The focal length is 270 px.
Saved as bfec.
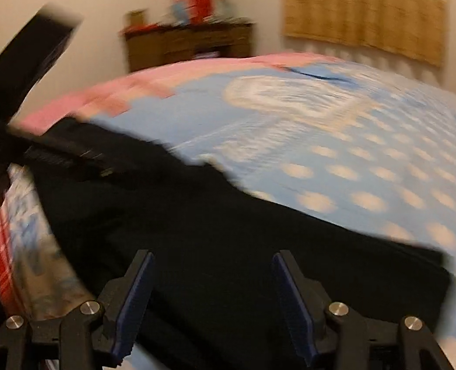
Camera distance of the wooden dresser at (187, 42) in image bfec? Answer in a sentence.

That's 2184 millimetres.

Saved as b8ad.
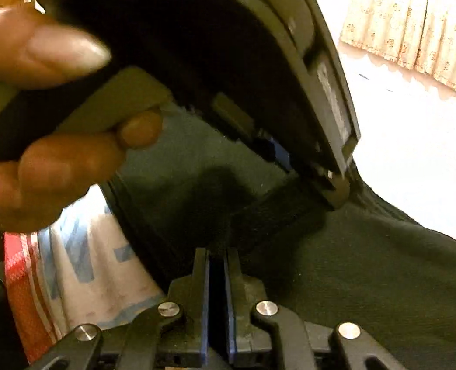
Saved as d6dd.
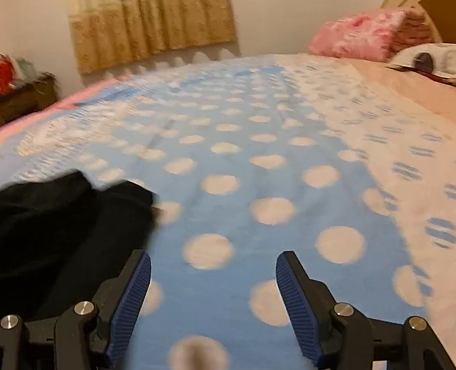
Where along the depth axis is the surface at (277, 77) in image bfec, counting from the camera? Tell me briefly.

About 739 millimetres.

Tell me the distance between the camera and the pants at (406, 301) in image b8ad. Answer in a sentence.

That's 121 millimetres.

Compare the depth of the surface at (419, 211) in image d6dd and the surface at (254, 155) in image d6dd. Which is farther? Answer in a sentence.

The surface at (254, 155) in image d6dd is the farther one.

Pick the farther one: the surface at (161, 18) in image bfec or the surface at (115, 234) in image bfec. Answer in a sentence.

The surface at (161, 18) in image bfec is farther.

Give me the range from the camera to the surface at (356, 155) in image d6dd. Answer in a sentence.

Its depth is about 261 millimetres.

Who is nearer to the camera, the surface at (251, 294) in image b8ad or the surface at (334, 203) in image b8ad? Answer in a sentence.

That would be the surface at (251, 294) in image b8ad.

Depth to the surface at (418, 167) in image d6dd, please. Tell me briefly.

225 millimetres from the camera.

